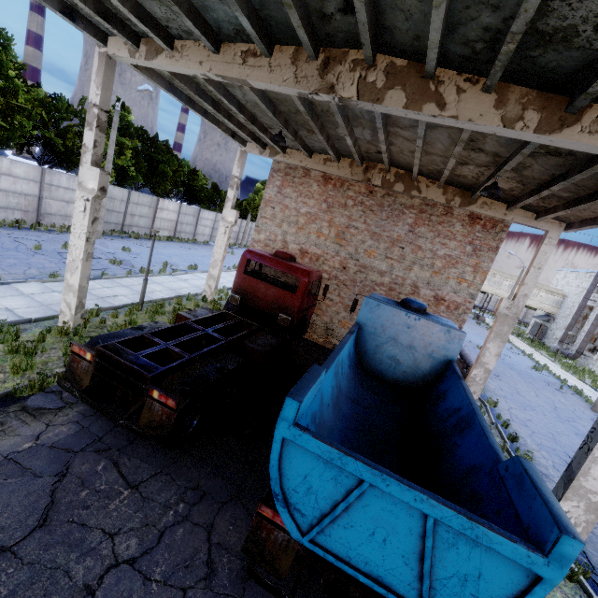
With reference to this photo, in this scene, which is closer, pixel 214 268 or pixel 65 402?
pixel 65 402

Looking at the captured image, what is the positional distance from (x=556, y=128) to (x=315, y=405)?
5840 mm

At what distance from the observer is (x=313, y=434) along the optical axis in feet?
10.6

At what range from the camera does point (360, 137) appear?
10.1 meters

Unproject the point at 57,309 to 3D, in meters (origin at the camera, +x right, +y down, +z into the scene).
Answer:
(-8.15, 0.36, 10.09)

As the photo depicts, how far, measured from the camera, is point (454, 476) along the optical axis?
4.58 m

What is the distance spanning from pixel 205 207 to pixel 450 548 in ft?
146

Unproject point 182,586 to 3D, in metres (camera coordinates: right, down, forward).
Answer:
(-1.59, 3.93, 4.09)

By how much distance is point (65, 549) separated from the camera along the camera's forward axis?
4055 millimetres

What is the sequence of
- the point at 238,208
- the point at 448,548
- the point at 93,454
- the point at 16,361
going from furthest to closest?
the point at 238,208 > the point at 16,361 > the point at 93,454 > the point at 448,548

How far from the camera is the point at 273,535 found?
4.04m

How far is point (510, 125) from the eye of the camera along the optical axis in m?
4.98

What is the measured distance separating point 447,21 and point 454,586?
6.99m

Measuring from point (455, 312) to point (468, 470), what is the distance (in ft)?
30.7

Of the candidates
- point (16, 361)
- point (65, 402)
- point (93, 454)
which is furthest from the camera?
point (16, 361)

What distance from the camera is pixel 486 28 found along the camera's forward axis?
4.17 meters

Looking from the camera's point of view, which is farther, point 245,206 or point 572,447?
point 245,206

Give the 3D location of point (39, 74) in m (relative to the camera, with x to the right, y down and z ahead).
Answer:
(-66.72, -57.82, 76.94)

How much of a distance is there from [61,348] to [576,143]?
12066 mm

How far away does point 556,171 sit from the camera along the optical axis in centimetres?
730

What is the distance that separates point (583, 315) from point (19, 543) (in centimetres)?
5350

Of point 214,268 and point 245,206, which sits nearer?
point 214,268

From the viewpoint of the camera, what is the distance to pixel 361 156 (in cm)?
1163
